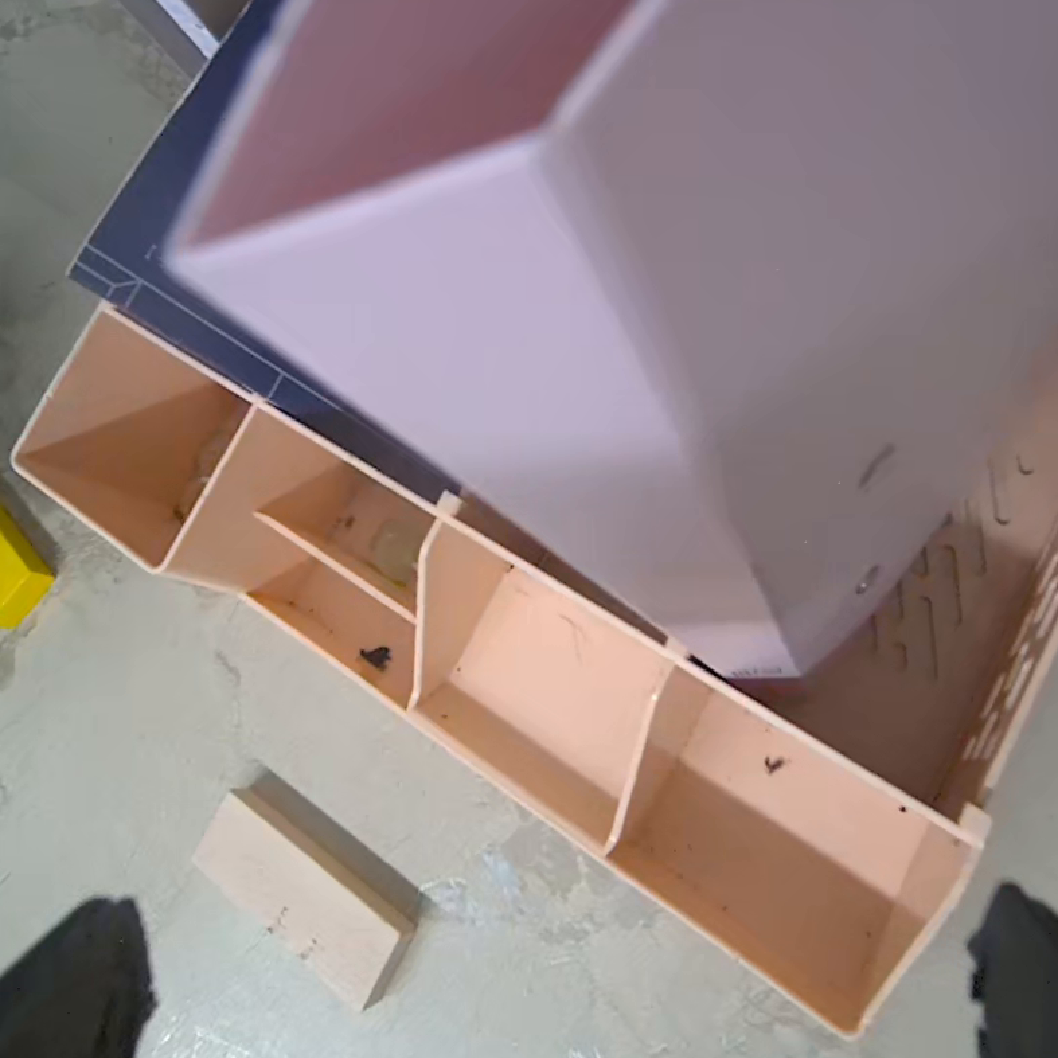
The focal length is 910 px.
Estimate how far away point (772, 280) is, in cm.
7.4
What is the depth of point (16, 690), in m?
0.421
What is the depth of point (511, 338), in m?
0.063
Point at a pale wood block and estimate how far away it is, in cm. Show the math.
Pixel: (342, 926)
Endpoints: (211, 825), (391, 968)
Apparent size = √((391 - 211)² + (968 - 825)²) = 230 px
Actual size ≈ 8.9 cm
Depth = focal length × actual size / apparent size = 910 × 8.9 / 230 = 35.2 cm
